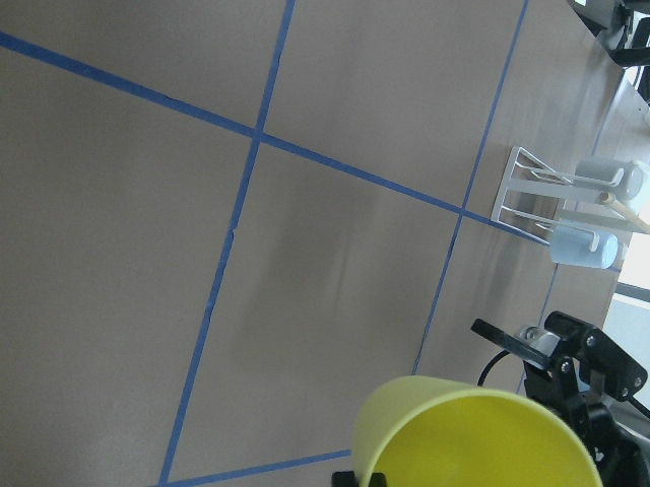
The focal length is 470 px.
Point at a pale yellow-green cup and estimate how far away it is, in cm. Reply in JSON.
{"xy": [428, 431], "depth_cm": 21.7}
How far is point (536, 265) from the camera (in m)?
0.95
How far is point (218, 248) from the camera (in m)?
0.49
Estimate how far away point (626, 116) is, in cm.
107.0
